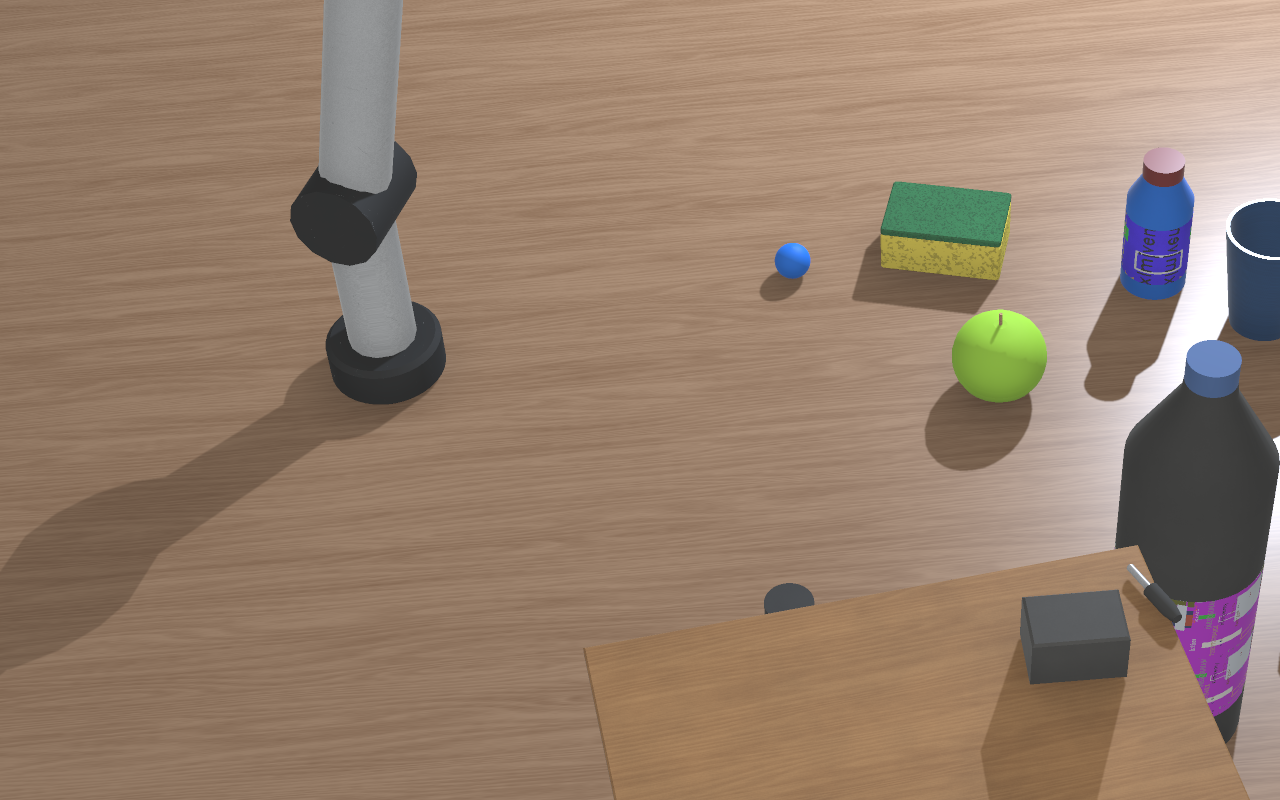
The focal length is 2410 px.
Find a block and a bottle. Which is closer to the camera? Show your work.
Block: pixel (1074, 637), depth ≈ 116.3 cm
Bottle: pixel (1157, 227), depth ≈ 177.3 cm
Compare the depths: 116.3 < 177.3
Answer: block
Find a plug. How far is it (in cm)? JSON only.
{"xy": [1157, 596], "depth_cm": 120.6}
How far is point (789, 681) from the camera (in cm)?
119.6
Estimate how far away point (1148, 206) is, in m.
1.77
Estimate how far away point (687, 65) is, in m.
2.08
